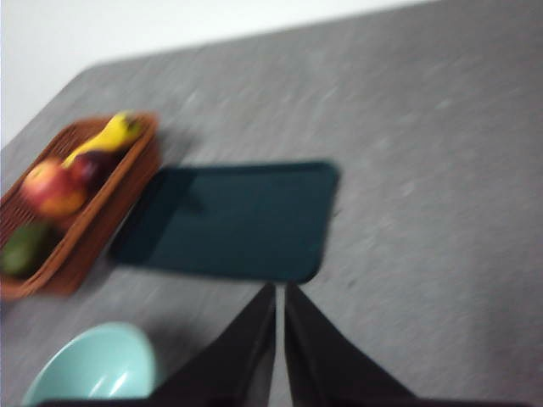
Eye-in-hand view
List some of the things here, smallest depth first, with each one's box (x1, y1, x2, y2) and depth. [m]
1. light green bowl: [23, 322, 160, 405], 0.344 m
2. dark green tray: [110, 162, 339, 282], 0.421 m
3. brown basket: [0, 113, 160, 299], 0.450 m
4. green avocado: [0, 221, 59, 279], 0.460 m
5. red apple: [20, 159, 87, 218], 0.491 m
6. red apple: [69, 150, 119, 192], 0.501 m
7. yellow banana: [62, 111, 142, 168], 0.503 m

